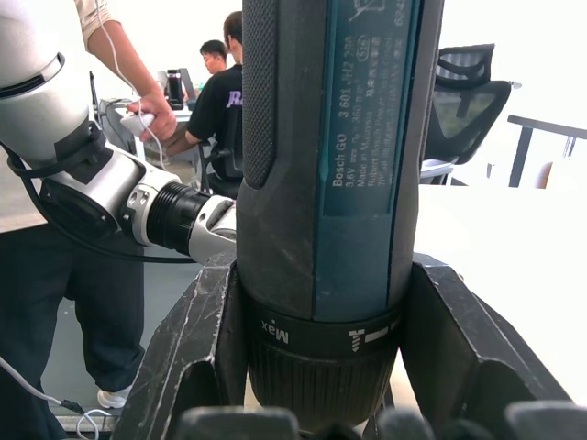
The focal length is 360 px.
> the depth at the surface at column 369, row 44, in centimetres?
Close to 5.6 cm.
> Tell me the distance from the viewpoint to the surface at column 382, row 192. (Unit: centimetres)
About 6.3 cm from the camera.
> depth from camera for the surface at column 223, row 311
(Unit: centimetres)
That's 6.4 cm.
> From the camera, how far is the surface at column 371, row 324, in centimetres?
About 7.2 cm from the camera.
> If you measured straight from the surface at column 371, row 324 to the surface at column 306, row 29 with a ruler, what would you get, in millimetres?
About 55 mm.
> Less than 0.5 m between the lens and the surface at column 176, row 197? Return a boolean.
True
